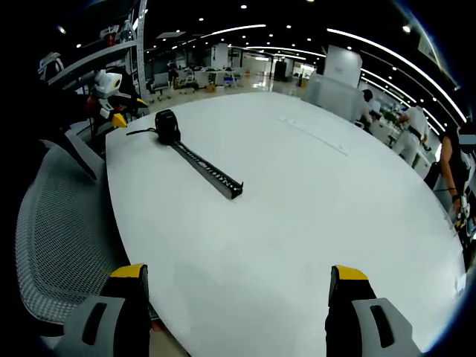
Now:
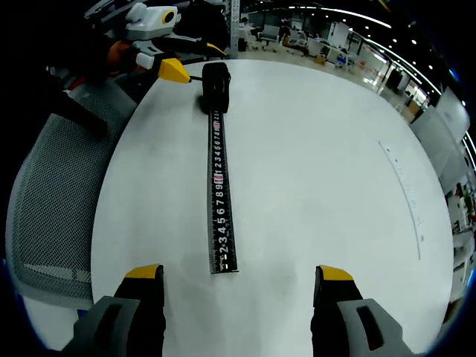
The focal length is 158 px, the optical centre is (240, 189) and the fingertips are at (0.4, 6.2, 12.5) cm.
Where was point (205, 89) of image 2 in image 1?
[161, 129]
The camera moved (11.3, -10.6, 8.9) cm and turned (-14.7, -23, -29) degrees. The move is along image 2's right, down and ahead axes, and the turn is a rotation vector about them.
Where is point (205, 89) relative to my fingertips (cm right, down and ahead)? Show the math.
In image 1: (161, 129)
Lens distortion: large, but it has little effect on this depth
Without the rotation = (161, 129) rotated by (14.7, 23, 29) degrees = (273, 65)
Disparity in x = 273 - 205 = 68 px
Pixels from centre = 273 - 240 = 33 px
Depth = (focal length × move right - pixels from centre × move ahead) / disparity = (158 × 11.3 - 33 × 8.9) / 68 = (1785.4 - 293.7) / 68 = 1491.7 / 68 = 21.9 cm
Right of the camera ≈ -5.7 cm
Down from the camera ≈ -16.5 cm
Offset = (right, down, depth) - fingertips = (-5.7, -16.5, 21.9) - (0.4, 6.2, 12.5) = (-6.1, -22.7, 9.4) cm
Between the fingers? no
